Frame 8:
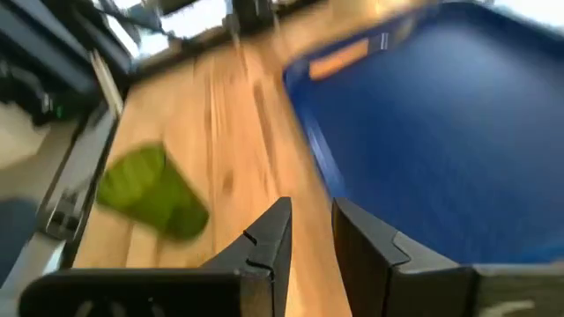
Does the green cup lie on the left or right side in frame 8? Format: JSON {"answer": "left"}
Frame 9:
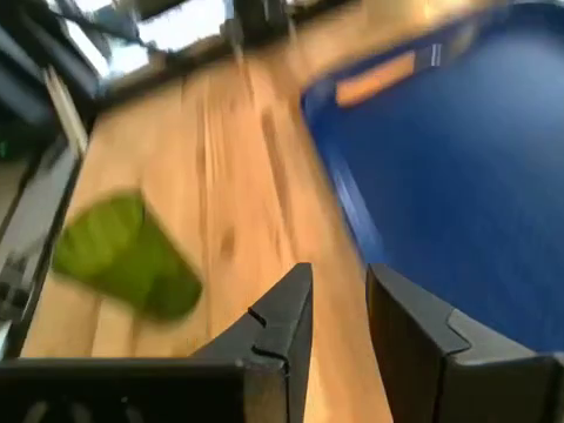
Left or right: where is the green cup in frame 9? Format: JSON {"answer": "left"}
